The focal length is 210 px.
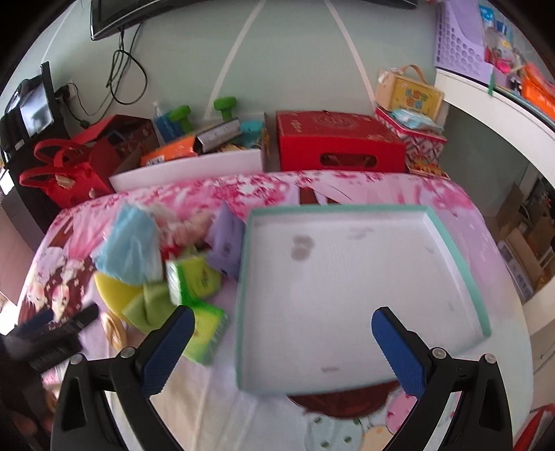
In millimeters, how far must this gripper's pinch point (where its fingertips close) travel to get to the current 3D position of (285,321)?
102

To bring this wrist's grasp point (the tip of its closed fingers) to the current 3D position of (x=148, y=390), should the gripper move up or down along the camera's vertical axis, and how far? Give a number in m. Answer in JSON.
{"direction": "down", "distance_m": 0.017}

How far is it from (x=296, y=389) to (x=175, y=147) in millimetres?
498

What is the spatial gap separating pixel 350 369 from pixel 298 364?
0.054m

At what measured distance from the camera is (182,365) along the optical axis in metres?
0.186

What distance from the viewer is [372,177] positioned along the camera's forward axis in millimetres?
395

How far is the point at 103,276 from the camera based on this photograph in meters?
0.176

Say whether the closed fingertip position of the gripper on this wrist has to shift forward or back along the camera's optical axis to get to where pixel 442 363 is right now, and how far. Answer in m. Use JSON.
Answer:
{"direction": "back", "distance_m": 0.075}

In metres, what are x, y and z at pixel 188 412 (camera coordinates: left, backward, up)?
(0.095, -0.152, -0.170)

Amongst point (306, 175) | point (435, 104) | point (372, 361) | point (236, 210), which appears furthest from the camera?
point (435, 104)

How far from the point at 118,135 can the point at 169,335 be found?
0.795 meters

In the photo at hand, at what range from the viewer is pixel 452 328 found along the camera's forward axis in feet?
0.615

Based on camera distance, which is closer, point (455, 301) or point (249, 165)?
point (455, 301)

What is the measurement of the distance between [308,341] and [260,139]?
0.444 meters

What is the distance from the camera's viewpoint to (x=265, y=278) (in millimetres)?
257

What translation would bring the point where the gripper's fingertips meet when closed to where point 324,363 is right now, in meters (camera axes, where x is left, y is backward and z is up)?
(-0.042, -0.059, -0.082)

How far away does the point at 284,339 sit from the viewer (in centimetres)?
20.7

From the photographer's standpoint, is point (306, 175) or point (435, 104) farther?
point (435, 104)

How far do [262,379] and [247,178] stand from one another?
347 millimetres

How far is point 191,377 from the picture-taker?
17.9 centimetres

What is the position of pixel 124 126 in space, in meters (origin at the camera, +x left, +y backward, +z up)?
(0.543, -0.499, 0.411)

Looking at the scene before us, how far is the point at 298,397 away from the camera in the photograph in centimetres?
16.8

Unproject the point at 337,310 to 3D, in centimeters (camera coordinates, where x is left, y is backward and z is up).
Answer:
(-6.3, -22.4, -7.3)

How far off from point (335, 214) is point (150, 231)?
0.815ft

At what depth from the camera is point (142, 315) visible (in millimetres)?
190

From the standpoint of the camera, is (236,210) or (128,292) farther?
(236,210)

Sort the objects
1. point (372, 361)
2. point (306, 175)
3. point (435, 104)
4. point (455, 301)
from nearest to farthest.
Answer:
point (372, 361), point (455, 301), point (306, 175), point (435, 104)
